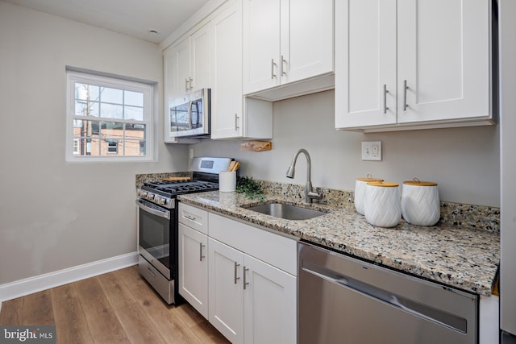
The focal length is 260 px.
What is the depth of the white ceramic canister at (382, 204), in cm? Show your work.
Opposite edges: (383, 181), (382, 227)
Real span ≈ 20.9 cm
Span in the image = √((383 − 382)² + (227 − 181)²) = 46 px
Distance from the camera = focal length × real span ÷ span in the image = 260 × 20.9 ÷ 46 = 118.1 cm
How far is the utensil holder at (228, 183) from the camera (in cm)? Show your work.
Opposite edges: (227, 171), (227, 192)
Real span ≈ 18.7 cm
Span in the image = 192 − 171 = 21 px
Distance from the camera = focal length × real span ÷ span in the image = 260 × 18.7 ÷ 21 = 231.5 cm
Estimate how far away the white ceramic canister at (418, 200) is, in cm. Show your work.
Opposite edges: (420, 180), (420, 226)
Real span ≈ 21.0 cm
Span in the image = 226 − 180 = 46 px
Distance from the camera = focal length × real span ÷ span in the image = 260 × 21.0 ÷ 46 = 118.7 cm
